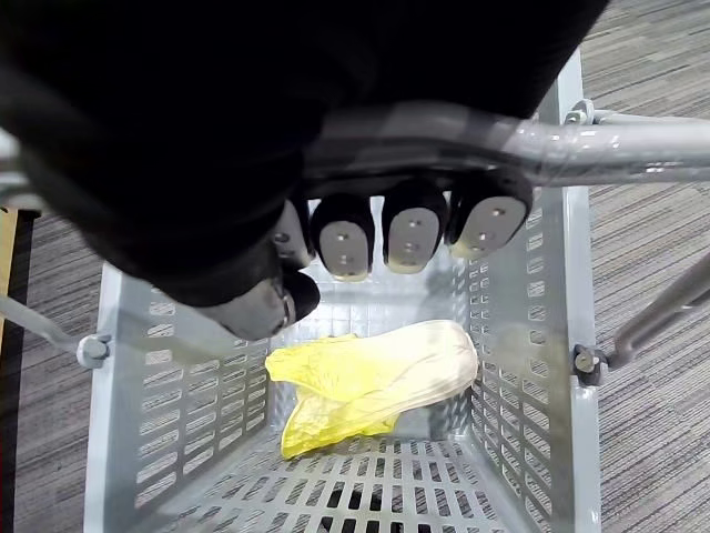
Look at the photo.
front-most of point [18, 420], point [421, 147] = point [421, 147]
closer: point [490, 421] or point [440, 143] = point [440, 143]
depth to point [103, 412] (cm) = 19
